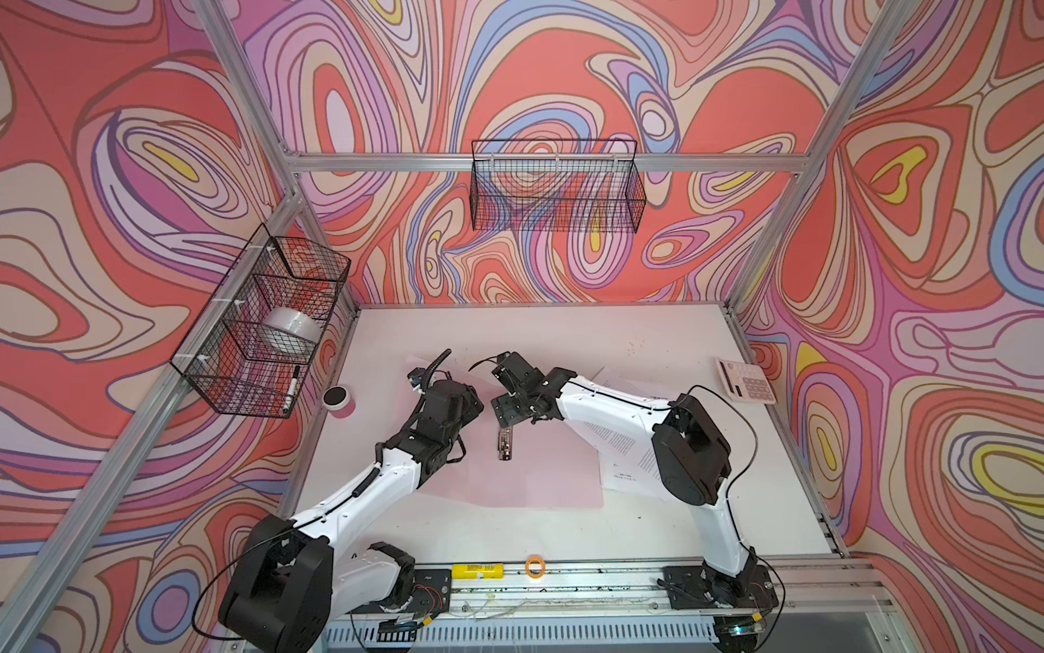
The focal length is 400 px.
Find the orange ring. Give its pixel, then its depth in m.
(538, 559), 0.775 m
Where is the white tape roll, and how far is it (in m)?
(287, 322), 0.735 m
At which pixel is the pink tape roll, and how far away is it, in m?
(335, 398), 0.953 m
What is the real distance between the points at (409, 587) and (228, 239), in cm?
72.1
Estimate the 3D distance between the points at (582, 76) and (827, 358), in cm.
80.6
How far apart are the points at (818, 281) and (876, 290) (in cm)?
16.0
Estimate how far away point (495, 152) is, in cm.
93.0
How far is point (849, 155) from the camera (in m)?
0.841
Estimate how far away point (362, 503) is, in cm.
49.0
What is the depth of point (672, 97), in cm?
85.7
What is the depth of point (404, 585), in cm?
65.3
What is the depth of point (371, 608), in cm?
72.0
